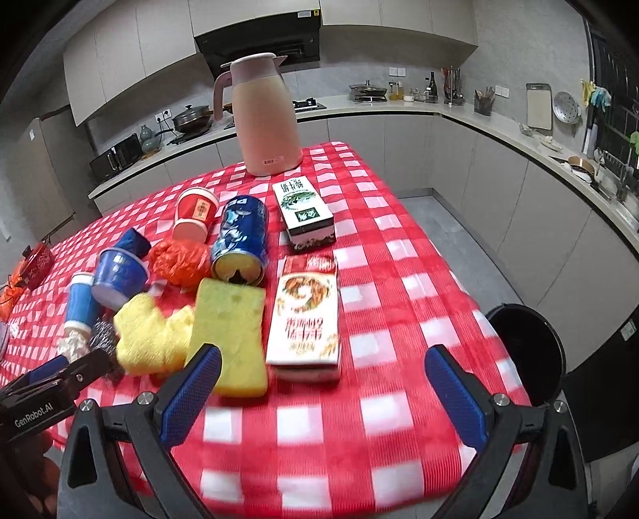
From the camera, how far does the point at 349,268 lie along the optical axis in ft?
0.851

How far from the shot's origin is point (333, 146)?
0.565 m

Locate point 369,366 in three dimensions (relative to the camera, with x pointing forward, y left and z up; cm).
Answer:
(18.1, -3.7, -7.2)

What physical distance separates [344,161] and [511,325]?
519 mm

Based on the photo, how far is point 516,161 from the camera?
88.7cm

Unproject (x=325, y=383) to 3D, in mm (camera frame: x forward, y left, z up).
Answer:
(176, -3, -83)

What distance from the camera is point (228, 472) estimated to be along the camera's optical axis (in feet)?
0.415

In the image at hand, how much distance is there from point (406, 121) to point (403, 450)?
1.933 meters

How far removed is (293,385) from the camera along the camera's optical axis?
178 mm

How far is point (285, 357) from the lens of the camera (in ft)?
0.519

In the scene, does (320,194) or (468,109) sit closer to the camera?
(320,194)

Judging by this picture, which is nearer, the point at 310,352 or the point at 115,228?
the point at 310,352

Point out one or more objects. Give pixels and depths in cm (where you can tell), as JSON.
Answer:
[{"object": "black bin", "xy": [527, 351]}, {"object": "yellow-green sponge", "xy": [230, 335], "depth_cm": 18.1}, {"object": "red-and-white carton", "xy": [306, 319], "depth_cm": 18.0}, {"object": "Pepsi can", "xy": [240, 240], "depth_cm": 22.2}]

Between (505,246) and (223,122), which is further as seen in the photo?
(223,122)

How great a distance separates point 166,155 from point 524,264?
8.117 ft

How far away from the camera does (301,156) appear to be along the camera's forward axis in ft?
1.609

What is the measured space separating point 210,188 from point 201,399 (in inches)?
20.06

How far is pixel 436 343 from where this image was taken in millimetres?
185
